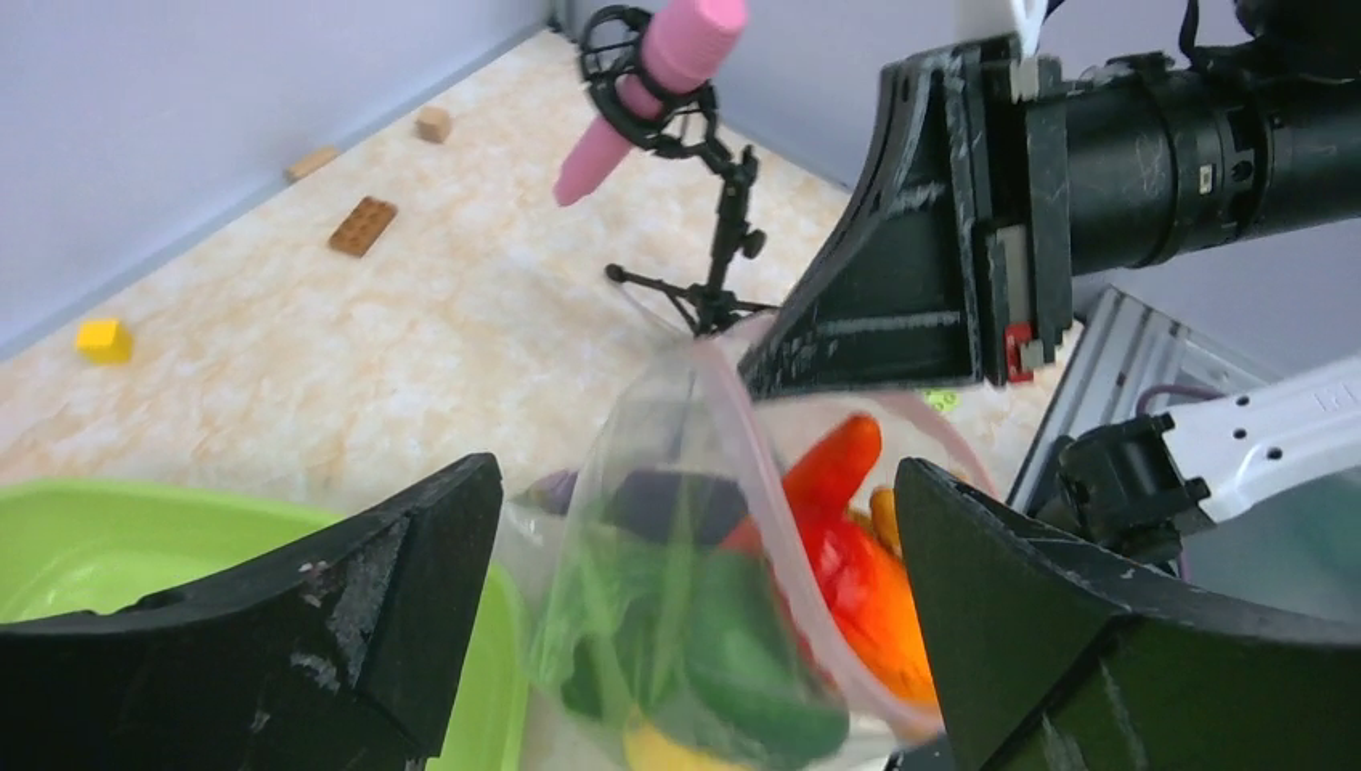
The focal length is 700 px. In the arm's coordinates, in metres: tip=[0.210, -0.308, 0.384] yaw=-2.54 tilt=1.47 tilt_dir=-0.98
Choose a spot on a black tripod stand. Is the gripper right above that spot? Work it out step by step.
Black tripod stand: pixel (734, 208)
Spot straight below the gripper: (627, 731)
Gap right in the picture ≈ 0.049 m
Gap up in the picture ≈ 0.296 m
Picture right, in the arm's axes = (cos(yaw), sin(yaw)) = (cos(-2.54), sin(-2.54)) = (-0.824, -0.566)
Picture up, in the arm's axes = (-sin(yaw), cos(yaw)) = (0.566, -0.824)
Move = gap right * picture right + gap up * picture up = 0.049 * (-0.824, -0.566) + 0.296 * (0.566, -0.824) = (0.127, -0.272) m
Goal = tip + move = (0.210, -0.308) + (0.127, -0.272) = (0.337, -0.580) m
Distance to move = sqrt(0.127^2 + (-0.272)^2) = 0.300 m
Lined up (within 0.02 m)? 0.300 >= 0.02, so no
